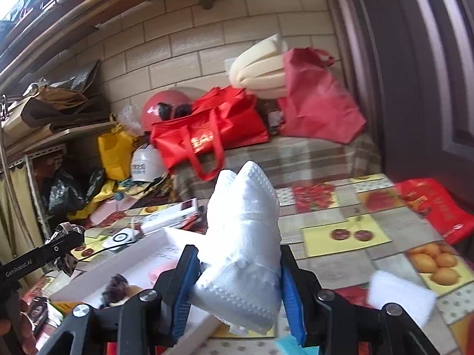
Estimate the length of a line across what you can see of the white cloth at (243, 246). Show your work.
Physical size ≈ 3.9 cm
Endpoints: (202, 241), (280, 252)
Size in the image = √((280 - 202)² + (252 - 241)²) = 79 px
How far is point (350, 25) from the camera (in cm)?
64.4
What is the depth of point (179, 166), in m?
0.823
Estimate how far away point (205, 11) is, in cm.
90.1
